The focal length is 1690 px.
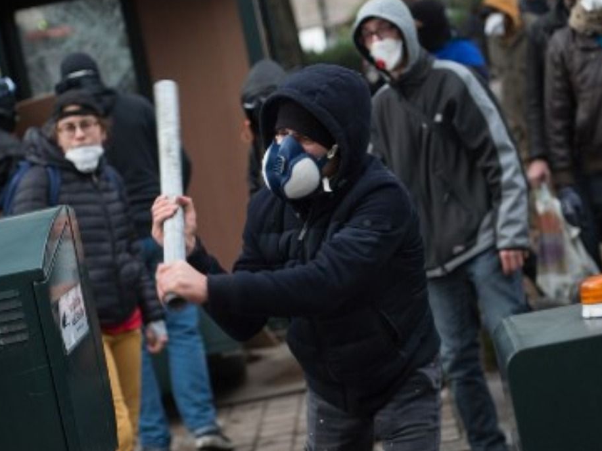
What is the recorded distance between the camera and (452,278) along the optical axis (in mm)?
6817

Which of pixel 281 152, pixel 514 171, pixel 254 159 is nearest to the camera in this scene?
pixel 281 152

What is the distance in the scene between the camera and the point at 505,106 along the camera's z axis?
1086 cm

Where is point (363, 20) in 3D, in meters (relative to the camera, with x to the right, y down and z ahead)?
(0.25, -0.82, 6.74)

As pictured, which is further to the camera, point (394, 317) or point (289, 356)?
point (289, 356)

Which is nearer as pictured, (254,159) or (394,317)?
(394,317)

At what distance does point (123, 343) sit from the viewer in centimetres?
698

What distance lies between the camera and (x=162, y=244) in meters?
4.47

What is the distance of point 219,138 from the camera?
1018 cm

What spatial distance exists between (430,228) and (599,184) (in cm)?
96

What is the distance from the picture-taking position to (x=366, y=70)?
35.3 ft

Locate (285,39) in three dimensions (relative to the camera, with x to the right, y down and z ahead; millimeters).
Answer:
(-114, -1373, 12441)

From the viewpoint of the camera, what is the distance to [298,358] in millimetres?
4900

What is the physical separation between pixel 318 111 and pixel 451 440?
3241 mm

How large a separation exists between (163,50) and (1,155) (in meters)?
2.49

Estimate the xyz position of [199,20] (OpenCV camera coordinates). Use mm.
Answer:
(-609, -1234, 10106)

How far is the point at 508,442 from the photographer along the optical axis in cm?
708

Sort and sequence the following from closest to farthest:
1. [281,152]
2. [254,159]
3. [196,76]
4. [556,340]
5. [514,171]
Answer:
[556,340]
[281,152]
[514,171]
[254,159]
[196,76]

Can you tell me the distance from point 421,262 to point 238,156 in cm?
537

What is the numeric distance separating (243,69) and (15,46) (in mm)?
1474

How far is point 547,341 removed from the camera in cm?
382

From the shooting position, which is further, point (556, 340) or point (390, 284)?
point (390, 284)

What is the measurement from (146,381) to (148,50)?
9.40 ft
